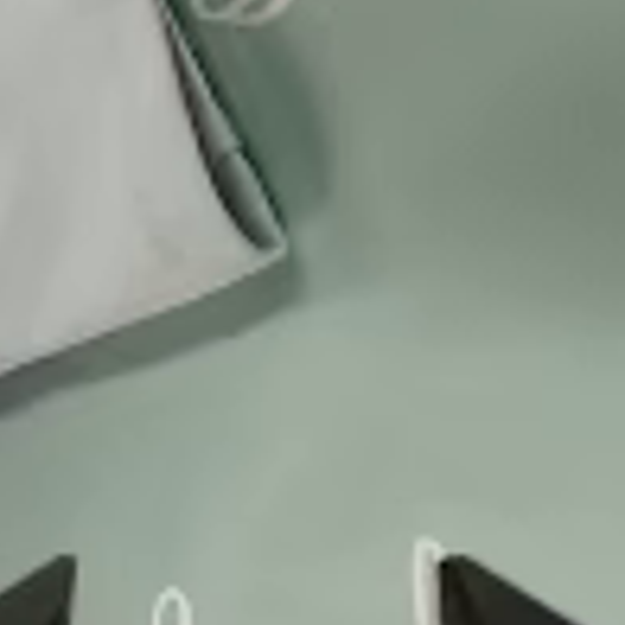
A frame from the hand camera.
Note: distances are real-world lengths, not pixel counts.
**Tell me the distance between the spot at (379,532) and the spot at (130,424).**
approximately 5.6cm

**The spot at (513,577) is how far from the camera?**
approximately 22.9cm

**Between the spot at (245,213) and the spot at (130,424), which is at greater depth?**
the spot at (130,424)

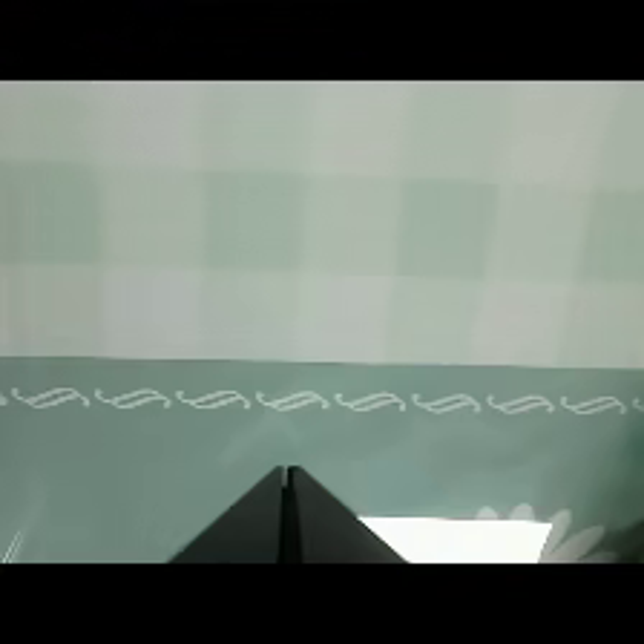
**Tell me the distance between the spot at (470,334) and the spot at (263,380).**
approximately 9.8cm

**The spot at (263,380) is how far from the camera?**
approximately 30.3cm

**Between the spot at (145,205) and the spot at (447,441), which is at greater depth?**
the spot at (447,441)

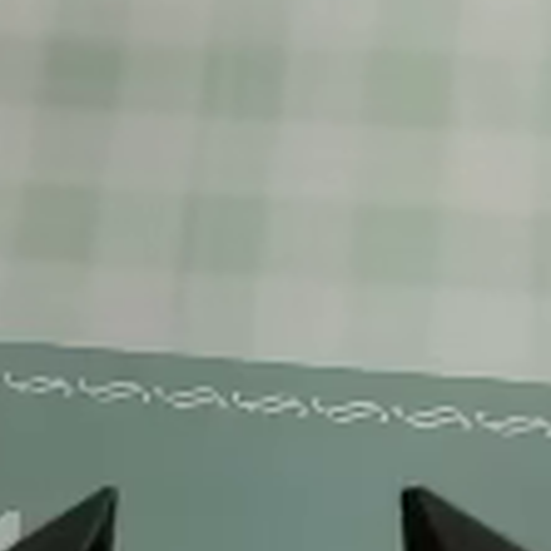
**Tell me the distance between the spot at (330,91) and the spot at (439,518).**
approximately 38.7cm

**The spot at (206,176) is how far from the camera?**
approximately 53.5cm

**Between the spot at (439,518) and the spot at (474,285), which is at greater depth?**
the spot at (474,285)

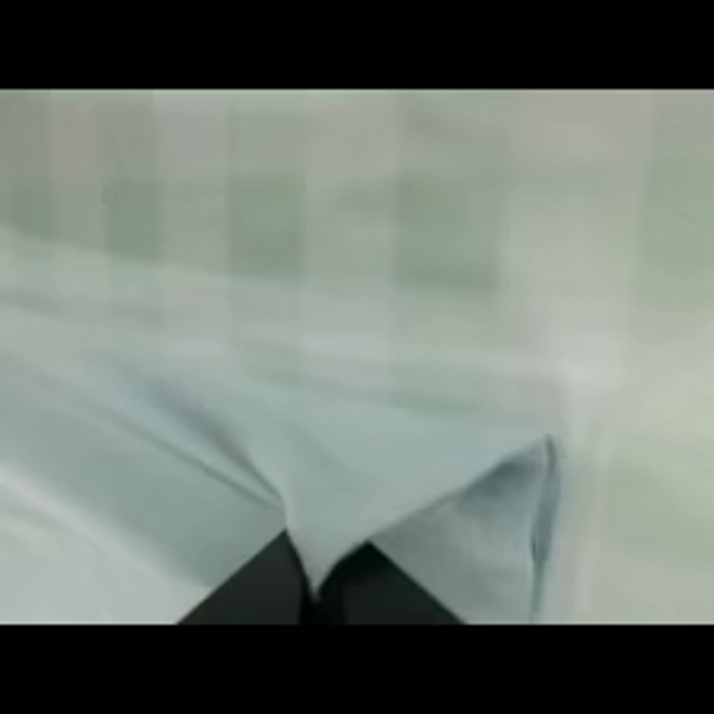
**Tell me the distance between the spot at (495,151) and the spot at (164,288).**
approximately 16.2cm

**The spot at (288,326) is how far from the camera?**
approximately 28.8cm

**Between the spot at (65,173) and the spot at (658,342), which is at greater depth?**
the spot at (65,173)

